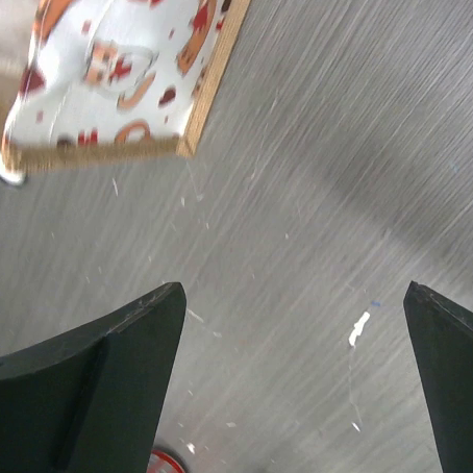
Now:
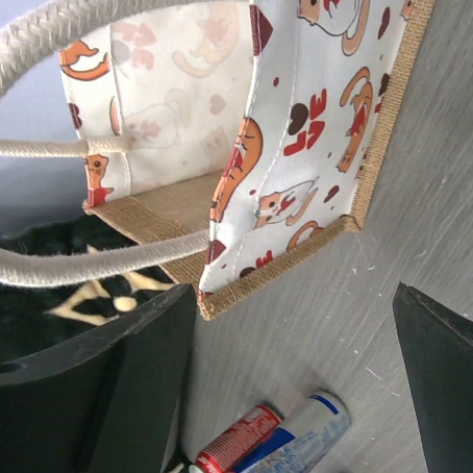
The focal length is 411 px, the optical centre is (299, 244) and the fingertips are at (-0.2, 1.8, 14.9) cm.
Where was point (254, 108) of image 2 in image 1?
out of view
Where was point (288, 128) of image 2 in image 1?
out of view
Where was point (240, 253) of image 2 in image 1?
[61, 108]
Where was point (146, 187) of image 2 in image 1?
out of view
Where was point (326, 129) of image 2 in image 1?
out of view
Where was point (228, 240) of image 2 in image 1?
[52, 74]
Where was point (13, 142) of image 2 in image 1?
out of view
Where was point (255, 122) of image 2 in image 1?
out of view
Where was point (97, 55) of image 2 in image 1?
out of view
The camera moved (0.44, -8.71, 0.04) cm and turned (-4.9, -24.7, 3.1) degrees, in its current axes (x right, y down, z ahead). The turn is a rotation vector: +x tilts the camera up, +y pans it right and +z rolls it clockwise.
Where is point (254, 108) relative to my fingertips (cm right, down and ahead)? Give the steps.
Match in image 1: out of view, so can't triangulate
Estimated depth ≈ 15.9 cm
Right of the camera = (x − centre x) × depth ÷ focal length = (254 − 299) × 15.9 ÷ 411 = -1.7 cm
Down from the camera = (y − centre y) × depth ÷ focal length = (108 − 244) × 15.9 ÷ 411 = -5.3 cm
From the fingertips = (right, down, depth) − fingertips = (-1.7, -5.3, 15.9) − (-0.2, 1.8, 14.9) = (-1.5, -7.1, 1.0) cm
Between the fingers? no
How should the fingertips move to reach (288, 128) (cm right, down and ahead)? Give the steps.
Match in image 1: out of view, so can't triangulate
Estimated depth ≈ 18.5 cm
Right of the camera = (x − centre x) × depth ÷ focal length = (288 − 299) × 18.5 ÷ 411 = -0.5 cm
Down from the camera = (y − centre y) × depth ÷ focal length = (128 − 244) × 18.5 ÷ 411 = -5.2 cm
From the fingertips = (right, down, depth) − fingertips = (-0.5, -5.2, 18.5) − (-0.2, 1.8, 14.9) = (-0.3, -7.0, 3.6) cm
Between the fingers? no
